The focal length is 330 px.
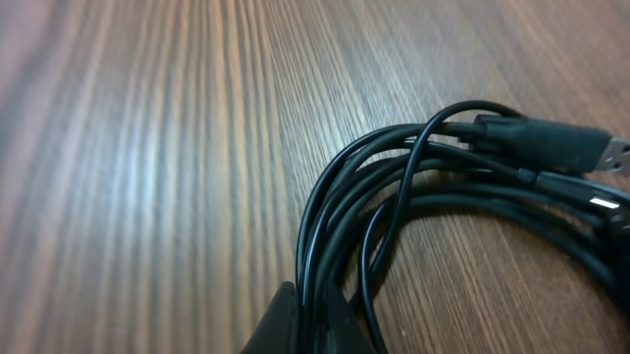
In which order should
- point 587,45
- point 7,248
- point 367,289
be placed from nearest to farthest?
point 367,289 < point 7,248 < point 587,45

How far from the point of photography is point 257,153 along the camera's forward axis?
14.1cm

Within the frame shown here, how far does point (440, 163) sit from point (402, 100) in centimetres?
3.8

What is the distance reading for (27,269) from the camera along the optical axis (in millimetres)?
127

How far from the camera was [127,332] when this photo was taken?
11.4cm

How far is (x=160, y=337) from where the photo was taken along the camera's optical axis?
0.113 m

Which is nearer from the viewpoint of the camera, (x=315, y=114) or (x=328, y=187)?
(x=328, y=187)

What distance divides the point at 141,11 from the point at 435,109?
0.561 feet

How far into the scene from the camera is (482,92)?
146mm

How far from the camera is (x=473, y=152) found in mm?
122

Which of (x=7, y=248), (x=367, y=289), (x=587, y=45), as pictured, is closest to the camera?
(x=367, y=289)

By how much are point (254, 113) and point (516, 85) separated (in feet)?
0.385

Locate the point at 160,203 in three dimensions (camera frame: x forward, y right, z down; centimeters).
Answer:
(13.4, -6.3, 1.1)

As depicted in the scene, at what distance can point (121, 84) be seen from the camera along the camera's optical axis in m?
0.164

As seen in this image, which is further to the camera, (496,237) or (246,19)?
(246,19)

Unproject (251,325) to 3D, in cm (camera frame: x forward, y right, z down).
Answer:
(11.2, -2.2, 5.1)

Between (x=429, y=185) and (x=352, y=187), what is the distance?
0.030 metres

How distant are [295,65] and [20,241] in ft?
0.455

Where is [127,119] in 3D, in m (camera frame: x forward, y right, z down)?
(0.154, -0.088, -0.027)

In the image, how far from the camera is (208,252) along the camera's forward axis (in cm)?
12.4

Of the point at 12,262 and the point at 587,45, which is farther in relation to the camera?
the point at 587,45

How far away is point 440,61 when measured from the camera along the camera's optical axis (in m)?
0.155

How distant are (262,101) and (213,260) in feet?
0.242
